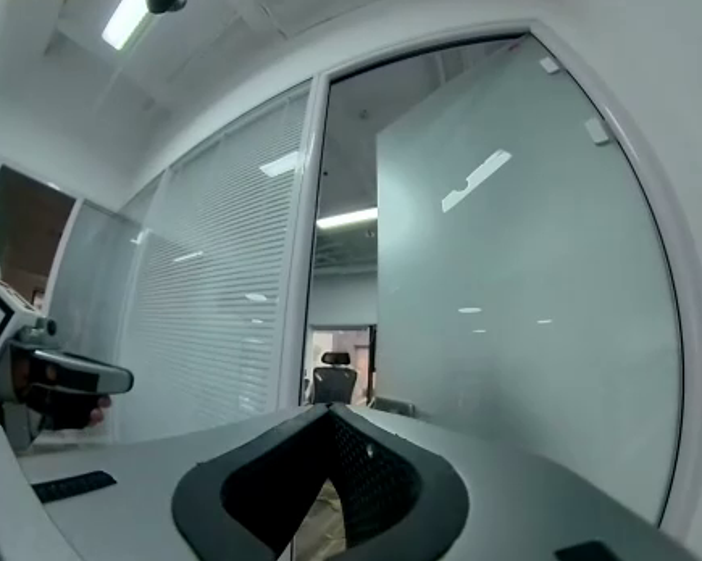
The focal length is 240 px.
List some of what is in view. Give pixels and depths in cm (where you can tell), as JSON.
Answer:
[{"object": "door", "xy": [510, 299], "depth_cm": 38.6}, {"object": "office chair", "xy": [331, 381]}]

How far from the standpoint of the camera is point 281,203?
0.577m

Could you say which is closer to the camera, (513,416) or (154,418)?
(513,416)

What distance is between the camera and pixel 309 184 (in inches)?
21.42

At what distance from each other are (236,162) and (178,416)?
851 millimetres

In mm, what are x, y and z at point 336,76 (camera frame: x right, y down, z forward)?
(-29, -637, 634)

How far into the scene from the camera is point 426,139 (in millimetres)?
526

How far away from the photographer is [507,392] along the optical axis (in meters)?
0.352

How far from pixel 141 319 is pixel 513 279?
3.950 ft

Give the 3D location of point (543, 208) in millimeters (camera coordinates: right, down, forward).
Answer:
(359, -133, 392)

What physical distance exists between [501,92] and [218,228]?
33.51 inches

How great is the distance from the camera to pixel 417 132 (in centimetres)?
54.1

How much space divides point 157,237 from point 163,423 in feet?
2.449

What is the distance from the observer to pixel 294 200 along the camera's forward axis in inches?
21.87

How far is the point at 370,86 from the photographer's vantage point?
0.623 meters

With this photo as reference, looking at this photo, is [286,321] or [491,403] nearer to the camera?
[491,403]

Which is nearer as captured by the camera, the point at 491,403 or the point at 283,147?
the point at 491,403

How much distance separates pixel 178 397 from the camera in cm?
59.1
